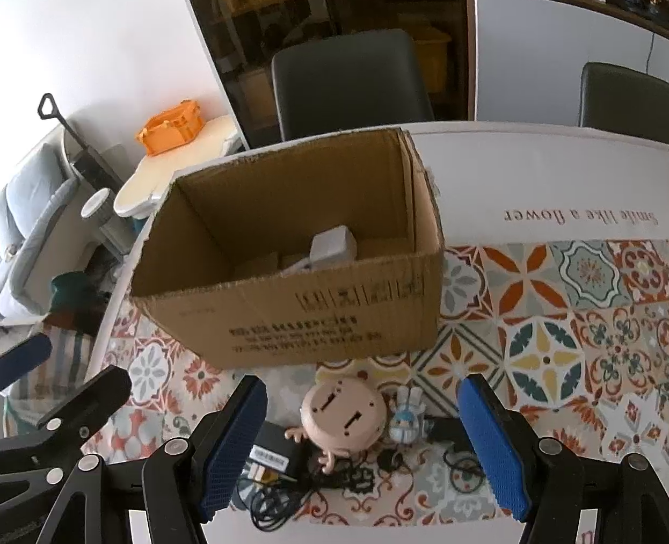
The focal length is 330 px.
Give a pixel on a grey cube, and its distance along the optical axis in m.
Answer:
(334, 246), 0.346 m

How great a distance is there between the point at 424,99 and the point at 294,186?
64.9 cm

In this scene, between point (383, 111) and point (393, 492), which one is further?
point (383, 111)

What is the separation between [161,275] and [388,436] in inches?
9.75

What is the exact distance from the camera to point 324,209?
34.7 cm

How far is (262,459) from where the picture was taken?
24.3cm

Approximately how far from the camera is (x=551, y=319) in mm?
287

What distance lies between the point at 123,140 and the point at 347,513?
202.9cm

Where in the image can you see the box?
[294, 269]

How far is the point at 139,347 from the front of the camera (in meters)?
0.387

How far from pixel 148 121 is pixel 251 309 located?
1.615 meters

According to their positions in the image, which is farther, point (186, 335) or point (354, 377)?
point (354, 377)

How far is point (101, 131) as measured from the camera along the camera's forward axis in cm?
144.7

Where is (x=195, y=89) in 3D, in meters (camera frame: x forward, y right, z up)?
(1.317, -0.681, 0.876)

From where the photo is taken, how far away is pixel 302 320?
24.0cm

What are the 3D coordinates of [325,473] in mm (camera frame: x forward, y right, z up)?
(225, -10, -157)

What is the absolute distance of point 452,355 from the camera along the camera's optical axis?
0.293 meters

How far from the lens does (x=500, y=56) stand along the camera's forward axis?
73.9cm

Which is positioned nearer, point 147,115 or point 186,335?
point 186,335
